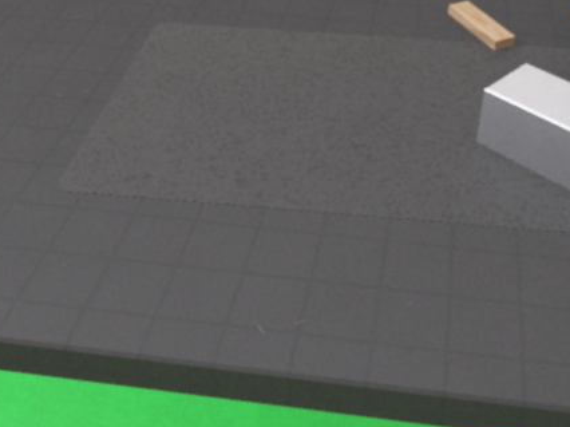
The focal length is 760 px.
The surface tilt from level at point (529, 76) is 0°.
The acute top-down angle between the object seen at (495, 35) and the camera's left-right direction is 67°.
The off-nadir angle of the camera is 49°.
